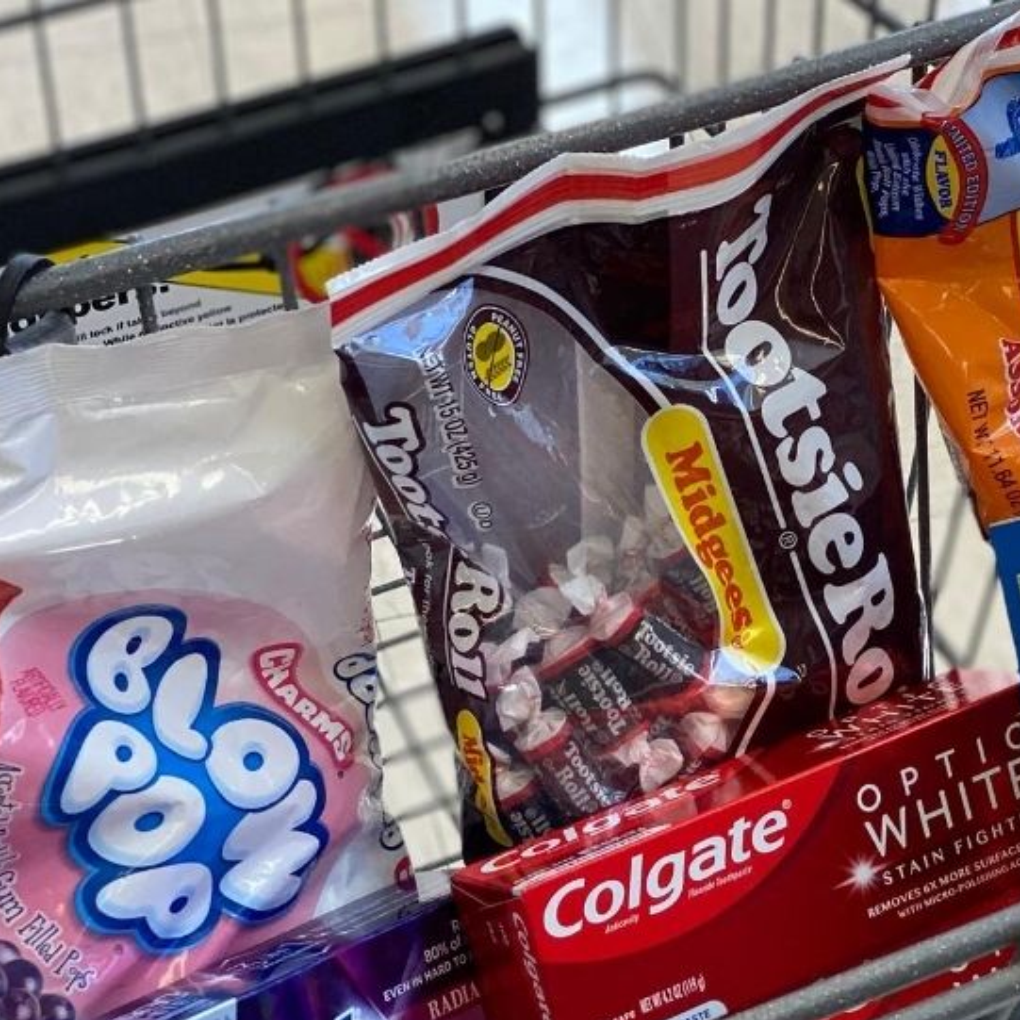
Q: From the image, estimate how long the colgate logo at x=662, y=875 really is. Use mm.
A: Approx. 73 mm
Q: From the image, estimate how long the midgees label at x=715, y=532 really is. Use mm.
A: Approx. 82 mm
Q: Give the depth of the plastic candy wrapper at x=641, y=464 relative to the camera. Use mm.
A: Approx. 959 mm
